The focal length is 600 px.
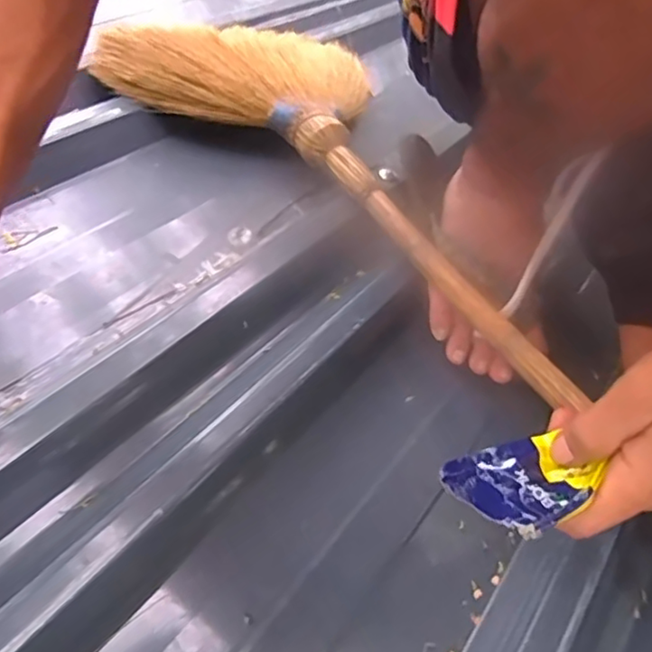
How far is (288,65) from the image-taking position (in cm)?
63.8

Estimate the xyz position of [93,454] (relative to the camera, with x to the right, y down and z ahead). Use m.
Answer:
(-0.145, 0.080, 0.375)

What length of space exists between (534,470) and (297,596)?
16.0 centimetres

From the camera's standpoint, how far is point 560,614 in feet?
1.17

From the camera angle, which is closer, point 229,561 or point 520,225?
point 229,561

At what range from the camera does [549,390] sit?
0.41 metres

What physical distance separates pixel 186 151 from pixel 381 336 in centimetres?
27.0

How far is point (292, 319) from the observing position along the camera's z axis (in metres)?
0.49

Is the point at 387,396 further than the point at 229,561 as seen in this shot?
Yes

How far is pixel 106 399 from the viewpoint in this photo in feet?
1.24

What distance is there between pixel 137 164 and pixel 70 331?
204 mm

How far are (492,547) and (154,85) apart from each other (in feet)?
1.61

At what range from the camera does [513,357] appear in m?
0.43

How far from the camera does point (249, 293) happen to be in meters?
0.46

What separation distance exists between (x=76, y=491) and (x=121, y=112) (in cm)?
37.1

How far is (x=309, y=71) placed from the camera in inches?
25.48

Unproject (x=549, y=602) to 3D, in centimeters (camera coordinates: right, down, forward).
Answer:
(13.3, 16.5, 36.0)

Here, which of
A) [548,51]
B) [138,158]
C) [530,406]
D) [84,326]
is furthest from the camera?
[138,158]

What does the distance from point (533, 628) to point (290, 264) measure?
0.30 meters

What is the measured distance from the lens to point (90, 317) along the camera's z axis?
44.3 centimetres

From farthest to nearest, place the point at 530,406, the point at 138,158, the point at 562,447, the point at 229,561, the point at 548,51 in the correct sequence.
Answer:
the point at 138,158 > the point at 530,406 > the point at 229,561 > the point at 562,447 > the point at 548,51

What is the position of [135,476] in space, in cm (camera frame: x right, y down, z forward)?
(-11.5, 9.1, 36.4)

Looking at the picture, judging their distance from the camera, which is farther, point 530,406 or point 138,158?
point 138,158
